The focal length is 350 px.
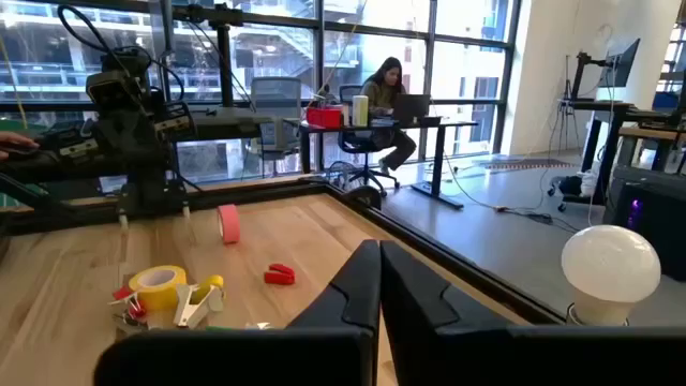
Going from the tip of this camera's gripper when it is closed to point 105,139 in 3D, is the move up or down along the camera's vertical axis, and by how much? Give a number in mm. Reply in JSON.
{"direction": "up", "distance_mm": 91}

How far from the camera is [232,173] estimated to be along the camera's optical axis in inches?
130.03

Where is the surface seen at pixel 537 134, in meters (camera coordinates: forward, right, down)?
(5.147, 2.775, -0.859)

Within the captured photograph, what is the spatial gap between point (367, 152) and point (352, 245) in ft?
8.412

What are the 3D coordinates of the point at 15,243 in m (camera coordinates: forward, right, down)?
(0.544, -0.532, 0.082)

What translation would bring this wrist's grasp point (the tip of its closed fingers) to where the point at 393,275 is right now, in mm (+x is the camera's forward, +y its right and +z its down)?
(-27, 0, 1)

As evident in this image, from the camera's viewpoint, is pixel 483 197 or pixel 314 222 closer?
pixel 314 222

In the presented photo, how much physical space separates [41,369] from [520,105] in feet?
17.972

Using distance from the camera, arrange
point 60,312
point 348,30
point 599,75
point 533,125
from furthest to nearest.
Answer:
point 533,125 → point 348,30 → point 599,75 → point 60,312

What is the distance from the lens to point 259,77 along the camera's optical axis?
300.7 cm

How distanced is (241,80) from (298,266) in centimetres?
340.0

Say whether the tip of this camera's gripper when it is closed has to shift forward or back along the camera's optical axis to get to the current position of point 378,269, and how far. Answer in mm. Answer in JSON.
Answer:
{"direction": "back", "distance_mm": 26}

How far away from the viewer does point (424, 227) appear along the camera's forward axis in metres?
2.773

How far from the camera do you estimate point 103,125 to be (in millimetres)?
478

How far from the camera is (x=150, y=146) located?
0.512m

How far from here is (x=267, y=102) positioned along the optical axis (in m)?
3.039

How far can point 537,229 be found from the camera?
2771mm

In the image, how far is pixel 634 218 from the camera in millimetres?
2306

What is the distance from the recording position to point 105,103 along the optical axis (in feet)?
1.624

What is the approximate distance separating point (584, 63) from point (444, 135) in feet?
4.103

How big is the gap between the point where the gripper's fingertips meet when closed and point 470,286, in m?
0.401

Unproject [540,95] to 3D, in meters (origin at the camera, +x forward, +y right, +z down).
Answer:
(4.979, 2.735, -1.389)

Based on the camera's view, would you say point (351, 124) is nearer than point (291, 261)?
No

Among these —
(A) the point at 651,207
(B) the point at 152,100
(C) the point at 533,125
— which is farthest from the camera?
(C) the point at 533,125

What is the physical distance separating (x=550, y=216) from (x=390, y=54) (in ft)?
8.256

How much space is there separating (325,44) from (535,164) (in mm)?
3138

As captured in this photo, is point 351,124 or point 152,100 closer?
point 152,100
